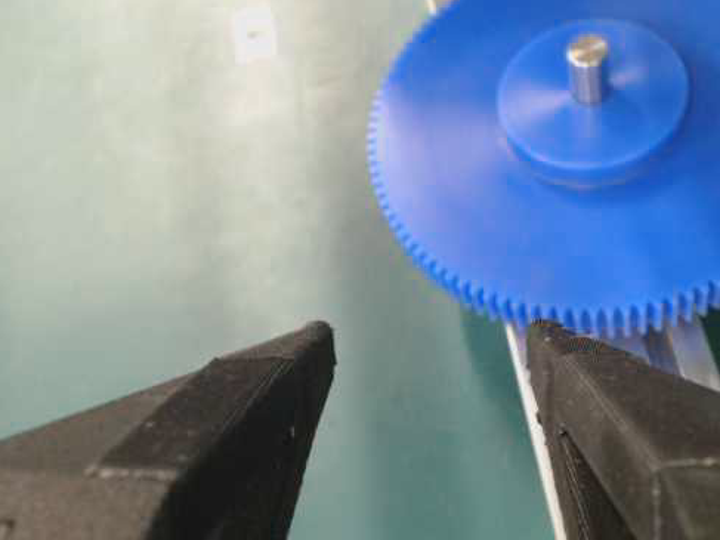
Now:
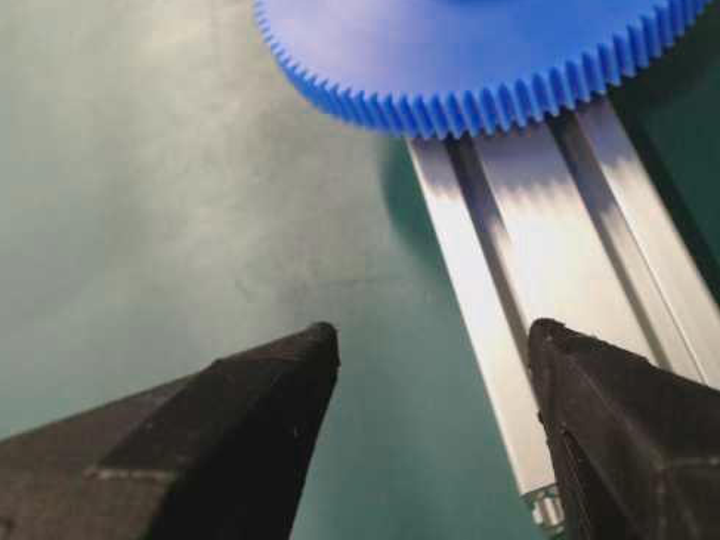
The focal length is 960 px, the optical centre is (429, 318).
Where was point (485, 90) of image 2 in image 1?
[586, 311]
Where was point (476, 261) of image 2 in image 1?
hidden
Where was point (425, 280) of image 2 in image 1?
[496, 439]
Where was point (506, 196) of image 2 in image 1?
hidden
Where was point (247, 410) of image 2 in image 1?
on the gripper
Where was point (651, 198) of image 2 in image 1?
out of view
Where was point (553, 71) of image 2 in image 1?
[651, 304]
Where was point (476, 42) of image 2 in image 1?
[581, 255]
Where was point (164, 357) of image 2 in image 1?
hidden
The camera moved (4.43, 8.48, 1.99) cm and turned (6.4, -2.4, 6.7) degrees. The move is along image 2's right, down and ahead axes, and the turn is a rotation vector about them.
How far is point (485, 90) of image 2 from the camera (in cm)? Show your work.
In image 1: (586, 311)
Lens distortion: small
Corrected for the turn = (586, 311) rotated by (-6.4, 2.4, -6.7) degrees = (633, 398)
Shift in y = 398 - 90 = 308 px
Pixels from centre = 398 - 318 = 80 px
Depth = (focal length * move down - pixels from centre * move ahead) / shift = (960 * 8.48 - 80 * 1.99) / 308 = (8140.8 - 159.2) / 308 = 7981.6 / 308 = 25.9 cm
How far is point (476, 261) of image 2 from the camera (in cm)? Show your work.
In image 1: hidden, so can't triangulate
Depth by eye: about 26.4 cm
